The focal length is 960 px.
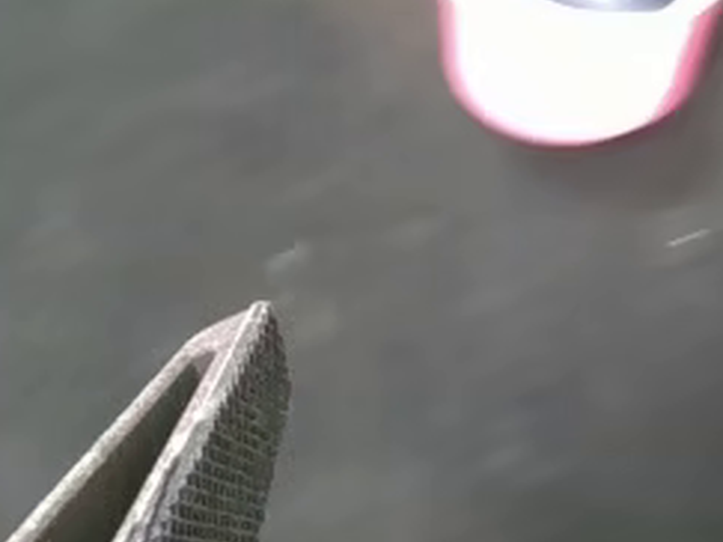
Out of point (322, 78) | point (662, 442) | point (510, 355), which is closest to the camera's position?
point (662, 442)

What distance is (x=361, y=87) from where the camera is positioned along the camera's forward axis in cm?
34.4

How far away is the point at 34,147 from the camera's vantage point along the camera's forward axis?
34.3 centimetres

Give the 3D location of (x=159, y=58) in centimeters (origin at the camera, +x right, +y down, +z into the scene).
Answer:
(-6.7, -7.2, 36.0)

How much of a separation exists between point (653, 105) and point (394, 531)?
165mm

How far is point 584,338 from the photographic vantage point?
0.28m

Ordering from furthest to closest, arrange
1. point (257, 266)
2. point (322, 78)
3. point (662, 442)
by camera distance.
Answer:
point (322, 78), point (257, 266), point (662, 442)

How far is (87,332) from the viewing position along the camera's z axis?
30.2cm

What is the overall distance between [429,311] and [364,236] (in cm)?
3.4

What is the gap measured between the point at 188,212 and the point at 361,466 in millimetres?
104

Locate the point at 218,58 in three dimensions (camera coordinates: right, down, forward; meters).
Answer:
(-0.047, -0.073, 0.357)

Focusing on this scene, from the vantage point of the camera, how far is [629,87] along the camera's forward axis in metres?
0.30

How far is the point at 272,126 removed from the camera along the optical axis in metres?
0.34

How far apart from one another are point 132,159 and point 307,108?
0.192 ft

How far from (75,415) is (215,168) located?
9.1cm

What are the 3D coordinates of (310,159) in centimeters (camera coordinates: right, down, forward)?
(-1.5, -3.6, 32.8)

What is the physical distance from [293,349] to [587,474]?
93 millimetres

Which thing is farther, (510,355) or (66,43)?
(66,43)

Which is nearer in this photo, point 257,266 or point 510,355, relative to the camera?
point 510,355

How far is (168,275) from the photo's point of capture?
0.31 meters

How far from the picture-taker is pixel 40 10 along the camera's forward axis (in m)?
0.38

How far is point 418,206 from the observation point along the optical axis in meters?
0.31

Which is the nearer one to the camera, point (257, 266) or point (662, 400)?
point (662, 400)
